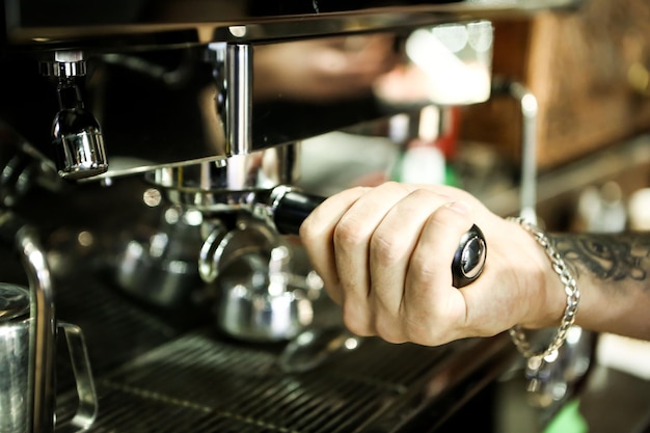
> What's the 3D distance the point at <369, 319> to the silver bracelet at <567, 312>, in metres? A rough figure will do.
0.12
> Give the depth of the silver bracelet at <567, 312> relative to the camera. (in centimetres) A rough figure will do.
69
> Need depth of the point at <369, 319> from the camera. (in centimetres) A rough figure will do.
63
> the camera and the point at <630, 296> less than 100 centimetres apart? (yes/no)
Yes
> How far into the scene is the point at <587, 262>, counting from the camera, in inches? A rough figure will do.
28
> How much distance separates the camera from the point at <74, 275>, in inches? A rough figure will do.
34
